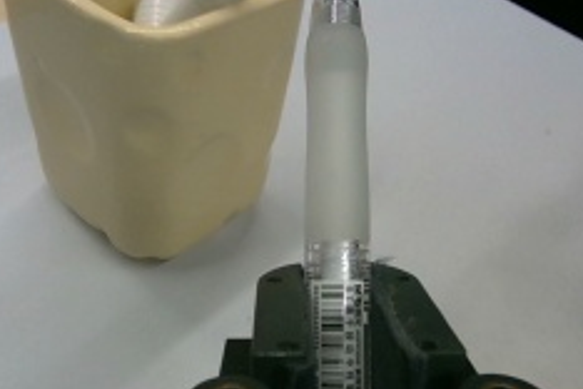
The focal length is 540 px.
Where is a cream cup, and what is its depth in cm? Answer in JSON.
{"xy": [153, 110], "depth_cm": 16.9}
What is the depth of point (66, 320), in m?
0.22
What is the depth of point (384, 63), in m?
0.38
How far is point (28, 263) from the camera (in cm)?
23.1
